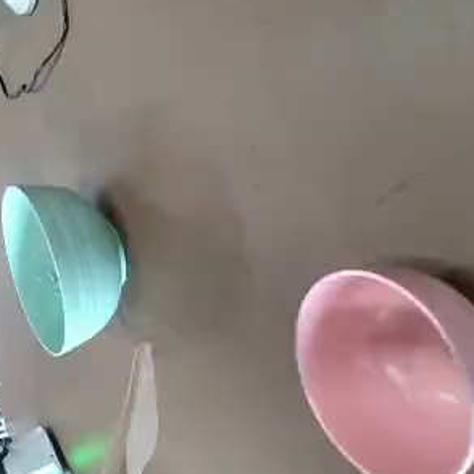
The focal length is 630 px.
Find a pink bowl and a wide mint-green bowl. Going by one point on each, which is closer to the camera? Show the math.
Pink bowl: at (402, 360), depth: about 35.7 cm
Wide mint-green bowl: at (65, 252), depth: about 61.9 cm
Compare the depths: 35.7 < 61.9
Closer: pink bowl
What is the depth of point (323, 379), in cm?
37.0
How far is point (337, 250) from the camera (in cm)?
39.8
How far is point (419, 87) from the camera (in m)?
0.312
